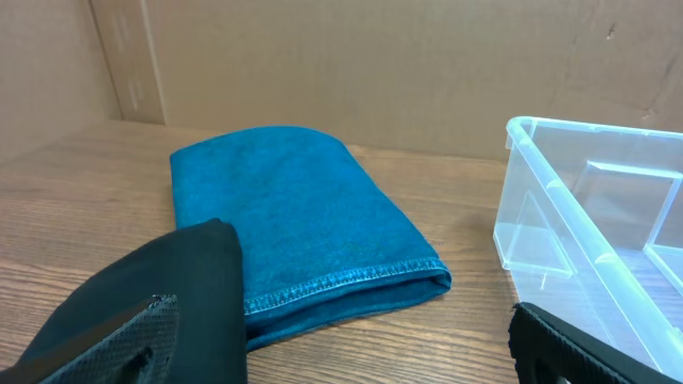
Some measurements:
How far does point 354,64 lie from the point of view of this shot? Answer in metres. ~0.563 metres
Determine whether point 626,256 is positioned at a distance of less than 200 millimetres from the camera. No
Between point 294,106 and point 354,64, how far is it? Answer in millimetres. ~128 millimetres
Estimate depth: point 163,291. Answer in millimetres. ~218 millimetres
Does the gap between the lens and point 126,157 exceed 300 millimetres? Yes
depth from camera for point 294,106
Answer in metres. ~0.610 metres
